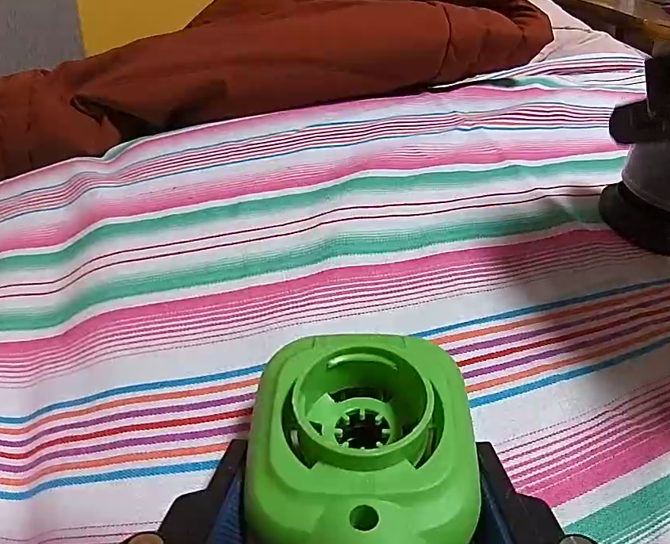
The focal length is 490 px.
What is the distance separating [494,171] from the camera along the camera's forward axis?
0.249 m

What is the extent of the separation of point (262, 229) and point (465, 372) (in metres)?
0.111

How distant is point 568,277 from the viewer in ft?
0.593

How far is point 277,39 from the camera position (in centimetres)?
31.6

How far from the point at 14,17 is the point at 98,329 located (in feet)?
2.664

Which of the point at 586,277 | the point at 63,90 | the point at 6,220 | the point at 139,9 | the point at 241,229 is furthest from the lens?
the point at 139,9

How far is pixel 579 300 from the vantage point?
6.69 inches

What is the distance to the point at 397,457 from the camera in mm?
88

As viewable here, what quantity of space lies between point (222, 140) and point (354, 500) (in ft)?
0.839

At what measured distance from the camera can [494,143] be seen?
27.5cm

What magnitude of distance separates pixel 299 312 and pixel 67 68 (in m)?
0.335

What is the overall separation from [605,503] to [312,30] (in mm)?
327

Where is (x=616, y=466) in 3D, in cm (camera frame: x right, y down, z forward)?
(8.1, 5.4, 11.4)

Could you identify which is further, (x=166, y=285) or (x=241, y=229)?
(x=241, y=229)

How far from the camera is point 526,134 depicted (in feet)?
0.944

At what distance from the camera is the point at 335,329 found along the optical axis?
0.537 feet

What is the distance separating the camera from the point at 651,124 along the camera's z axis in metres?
0.160

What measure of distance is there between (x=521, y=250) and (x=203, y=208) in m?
0.148

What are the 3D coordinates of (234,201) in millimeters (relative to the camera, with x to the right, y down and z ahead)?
(-49, -35, 233)

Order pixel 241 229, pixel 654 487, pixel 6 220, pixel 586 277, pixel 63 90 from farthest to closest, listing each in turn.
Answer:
pixel 63 90
pixel 6 220
pixel 241 229
pixel 586 277
pixel 654 487

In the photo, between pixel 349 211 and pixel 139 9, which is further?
pixel 139 9

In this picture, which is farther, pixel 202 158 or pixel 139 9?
pixel 139 9

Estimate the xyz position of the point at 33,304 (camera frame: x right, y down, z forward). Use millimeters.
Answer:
(-138, 11, 192)
